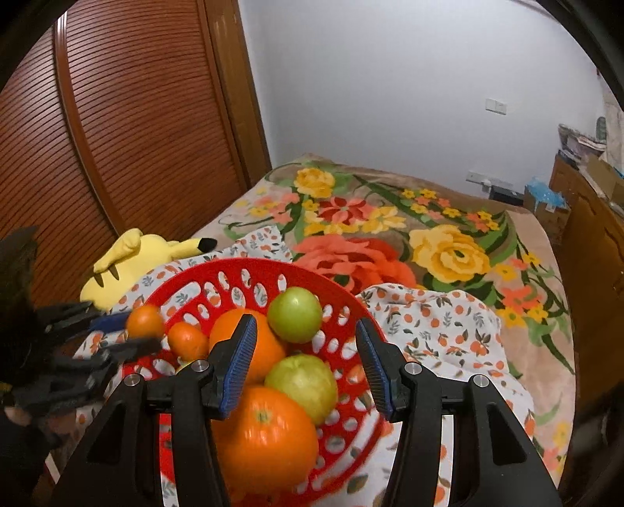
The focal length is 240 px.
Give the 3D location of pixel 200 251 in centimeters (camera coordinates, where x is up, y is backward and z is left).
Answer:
(2.4, -73.8, 34.7)

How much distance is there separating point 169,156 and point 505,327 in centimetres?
130.3

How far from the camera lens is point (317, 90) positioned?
159.9 cm

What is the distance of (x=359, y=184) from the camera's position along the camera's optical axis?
43.19 inches

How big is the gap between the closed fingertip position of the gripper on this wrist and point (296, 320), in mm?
80

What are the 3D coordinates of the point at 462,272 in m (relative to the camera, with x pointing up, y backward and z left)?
(-0.042, -0.640, -0.495)

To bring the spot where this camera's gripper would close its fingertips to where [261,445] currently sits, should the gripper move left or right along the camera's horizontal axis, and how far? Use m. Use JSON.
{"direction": "left", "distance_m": 0.023}

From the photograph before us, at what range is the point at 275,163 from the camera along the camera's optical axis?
231.4 centimetres

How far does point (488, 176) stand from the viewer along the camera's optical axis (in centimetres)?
140.5

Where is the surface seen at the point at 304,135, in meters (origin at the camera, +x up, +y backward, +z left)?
(1.108, -1.962, 0.008)

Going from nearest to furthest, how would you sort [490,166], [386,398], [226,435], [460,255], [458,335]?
[386,398]
[226,435]
[458,335]
[460,255]
[490,166]

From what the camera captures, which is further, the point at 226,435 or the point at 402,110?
the point at 402,110

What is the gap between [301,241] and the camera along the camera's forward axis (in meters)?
0.860

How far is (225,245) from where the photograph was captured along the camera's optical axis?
80.0 cm

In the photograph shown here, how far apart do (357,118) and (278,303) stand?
6.212 feet

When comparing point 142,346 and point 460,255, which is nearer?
point 142,346

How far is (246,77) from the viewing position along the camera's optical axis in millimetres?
1596

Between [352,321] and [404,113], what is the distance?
1.823 metres

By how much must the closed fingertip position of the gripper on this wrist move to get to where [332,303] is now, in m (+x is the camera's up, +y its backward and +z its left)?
(-0.006, -0.095, -0.025)

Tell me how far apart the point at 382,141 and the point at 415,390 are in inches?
78.37

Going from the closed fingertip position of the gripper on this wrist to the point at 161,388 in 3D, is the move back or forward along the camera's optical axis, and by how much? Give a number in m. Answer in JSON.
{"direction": "back", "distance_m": 0.065}

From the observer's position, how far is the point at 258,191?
1122mm

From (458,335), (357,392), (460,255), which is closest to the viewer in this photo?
(357,392)

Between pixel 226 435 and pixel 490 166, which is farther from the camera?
pixel 490 166

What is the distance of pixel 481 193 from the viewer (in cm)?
151.4

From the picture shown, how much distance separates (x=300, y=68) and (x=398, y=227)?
1.628m

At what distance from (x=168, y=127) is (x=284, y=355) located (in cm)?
98.8
